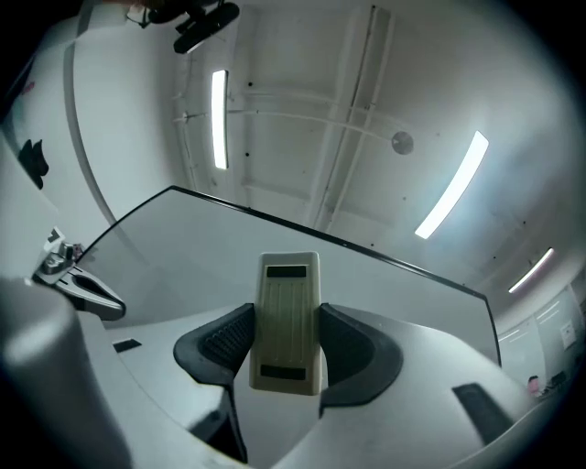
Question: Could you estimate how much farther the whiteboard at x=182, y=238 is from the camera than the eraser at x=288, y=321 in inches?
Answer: 6.8 inches

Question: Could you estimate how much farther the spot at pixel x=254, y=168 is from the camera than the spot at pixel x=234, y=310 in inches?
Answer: 77.9 inches

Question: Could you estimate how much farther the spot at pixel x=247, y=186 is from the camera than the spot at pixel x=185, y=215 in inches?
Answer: 78.5 inches

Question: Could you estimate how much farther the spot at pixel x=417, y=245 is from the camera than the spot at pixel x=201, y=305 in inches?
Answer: 71.6 inches

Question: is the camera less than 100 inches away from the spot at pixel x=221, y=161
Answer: yes

